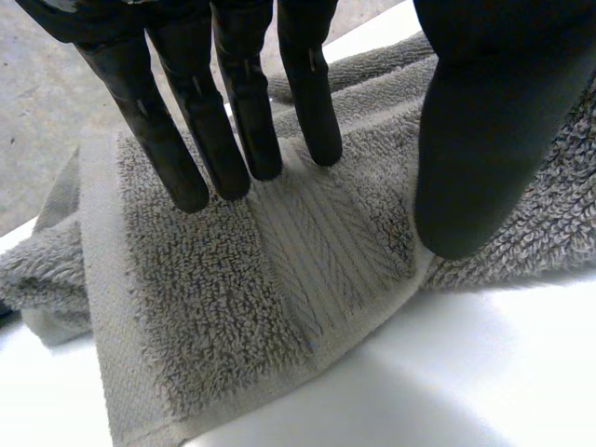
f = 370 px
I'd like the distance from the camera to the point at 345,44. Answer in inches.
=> 25.9
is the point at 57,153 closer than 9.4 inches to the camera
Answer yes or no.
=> no
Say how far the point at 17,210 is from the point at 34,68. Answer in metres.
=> 0.199
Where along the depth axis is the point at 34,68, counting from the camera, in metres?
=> 0.495
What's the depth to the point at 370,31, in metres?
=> 0.677
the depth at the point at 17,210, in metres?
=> 0.514
